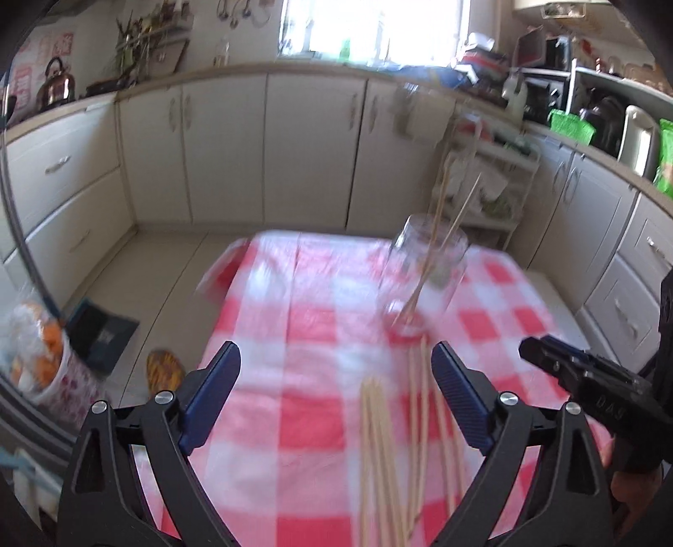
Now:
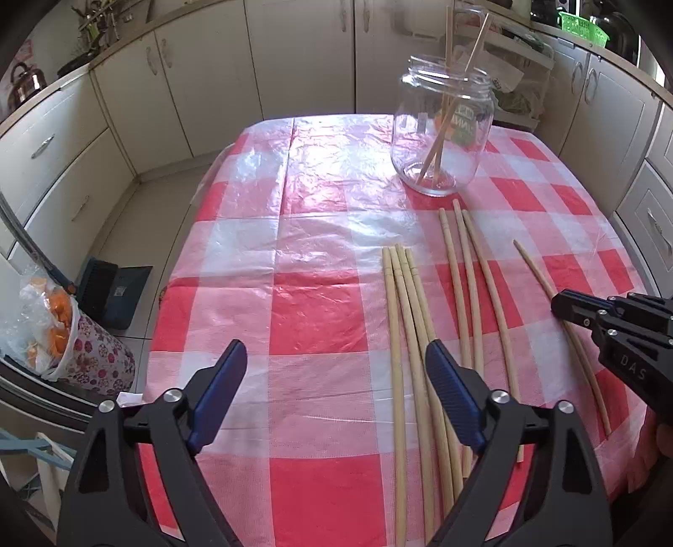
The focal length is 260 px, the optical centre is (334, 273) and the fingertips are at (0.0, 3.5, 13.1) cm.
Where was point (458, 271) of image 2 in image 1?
[416, 399]
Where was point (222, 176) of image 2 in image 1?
[237, 288]
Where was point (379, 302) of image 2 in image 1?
[356, 421]
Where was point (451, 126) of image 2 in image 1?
[429, 275]
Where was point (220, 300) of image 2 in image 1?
[239, 406]
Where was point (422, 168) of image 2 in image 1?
[400, 315]
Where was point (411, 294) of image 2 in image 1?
[379, 416]
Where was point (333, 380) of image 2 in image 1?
[321, 471]
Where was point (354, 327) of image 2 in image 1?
[336, 438]
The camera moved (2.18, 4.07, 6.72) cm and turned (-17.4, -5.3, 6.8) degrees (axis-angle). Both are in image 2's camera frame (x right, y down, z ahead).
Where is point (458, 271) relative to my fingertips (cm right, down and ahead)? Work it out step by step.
Match in image 1: (416, 399)
Lens distortion: too large to triangulate
Estimated depth ≈ 16.8 cm
Right of the camera ≈ 8.7 cm
Down from the camera ≈ -0.2 cm
From the fingertips = (right, down, depth) - fingertips = (8.7, -0.2, 16.8) - (0.0, 3.5, 13.1) = (8.7, -3.7, 3.7) cm
Between the fingers? no
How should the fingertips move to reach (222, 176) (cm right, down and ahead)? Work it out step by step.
Match in image 1: (237, 288)
Lens distortion: too large to triangulate
Estimated depth ≈ 24.2 cm
Right of the camera ≈ -11.8 cm
Down from the camera ≈ -10.3 cm
From the fingertips = (right, down, depth) - fingertips = (-11.8, -10.3, 24.2) - (0.0, 3.5, 13.1) = (-11.8, -13.8, 11.1) cm
Between the fingers? no
